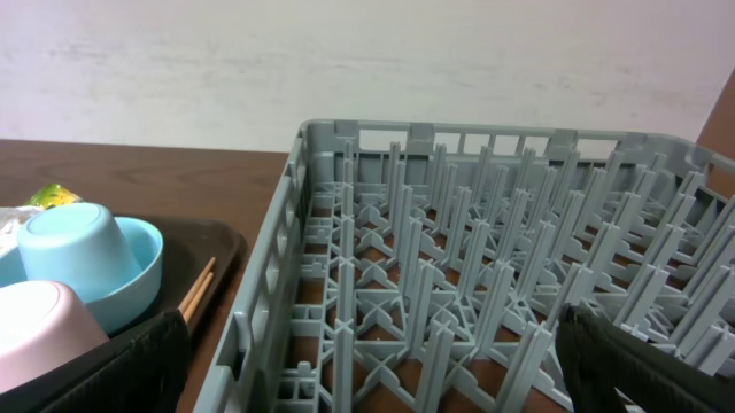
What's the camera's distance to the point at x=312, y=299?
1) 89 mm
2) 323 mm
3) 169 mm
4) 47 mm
2)
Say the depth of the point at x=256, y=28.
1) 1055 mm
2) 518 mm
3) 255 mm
2)
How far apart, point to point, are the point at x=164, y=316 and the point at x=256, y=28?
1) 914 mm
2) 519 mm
2)
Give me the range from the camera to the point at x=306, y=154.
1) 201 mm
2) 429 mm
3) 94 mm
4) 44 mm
2)
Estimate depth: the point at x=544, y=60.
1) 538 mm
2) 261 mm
1)
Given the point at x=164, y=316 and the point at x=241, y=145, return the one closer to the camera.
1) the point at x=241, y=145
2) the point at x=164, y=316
2)
